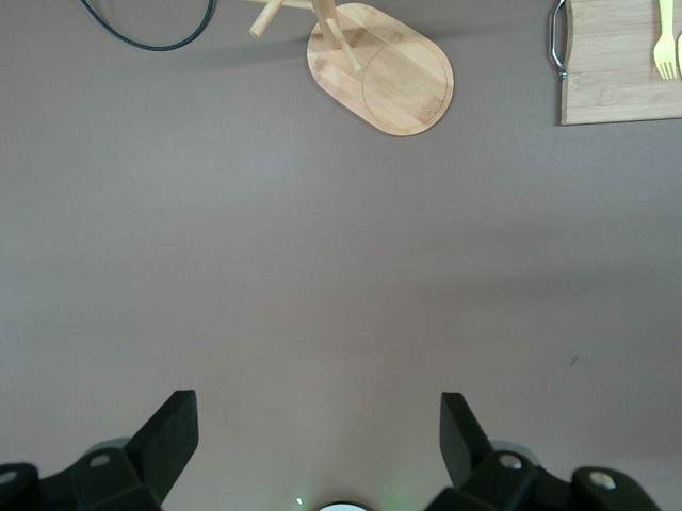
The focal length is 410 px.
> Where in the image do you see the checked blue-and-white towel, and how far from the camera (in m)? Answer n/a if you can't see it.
n/a
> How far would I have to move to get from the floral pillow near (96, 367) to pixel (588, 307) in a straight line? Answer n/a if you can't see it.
n/a
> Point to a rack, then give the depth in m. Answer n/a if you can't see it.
(379, 68), 0.579 metres
